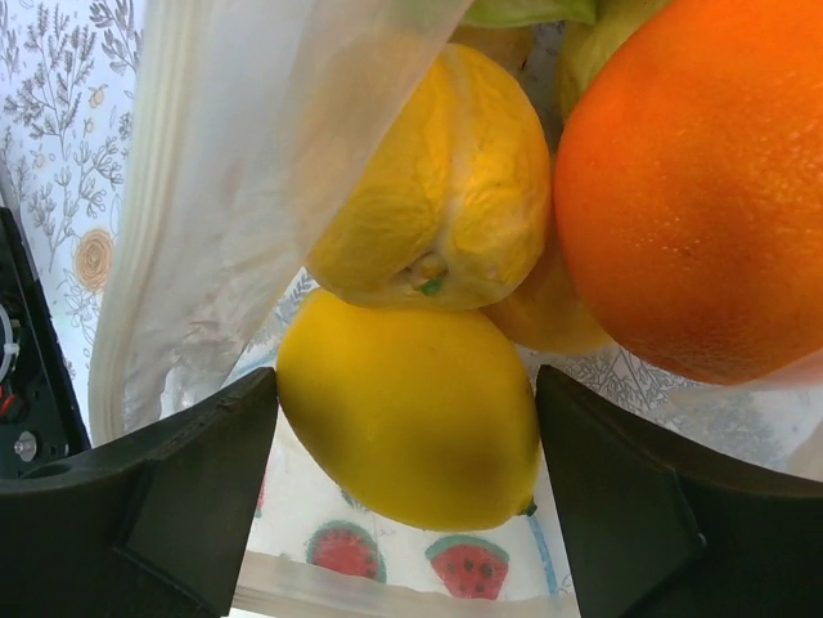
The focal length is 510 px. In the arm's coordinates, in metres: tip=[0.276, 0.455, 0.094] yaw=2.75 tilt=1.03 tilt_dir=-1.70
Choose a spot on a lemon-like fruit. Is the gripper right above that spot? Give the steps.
Lemon-like fruit: at (409, 402)
Going straight down, the gripper lands at: (407, 379)
Gap right in the image ≈ 0.013 m
Gap up in the image ≈ -0.005 m
Image right, in the arm's axes = (cos(yaw), sin(yaw)) = (cos(2.75), sin(2.75)) = (-0.924, 0.382)
Image up, in the arm's axes = (-sin(yaw), cos(yaw)) = (-0.382, -0.924)
Move = gap right * image right + gap up * image up = 0.013 * (-0.924, 0.382) + (-0.005) * (-0.382, -0.924) = (-0.010, 0.010) m
New position = tip + move = (0.276, 0.455) + (-0.010, 0.010) = (0.266, 0.465) m
Distance to move = sqrt((-0.010)^2 + 0.010^2) = 0.014 m
Lined up (within 0.02 m)? 0.014 < 0.02, so yes
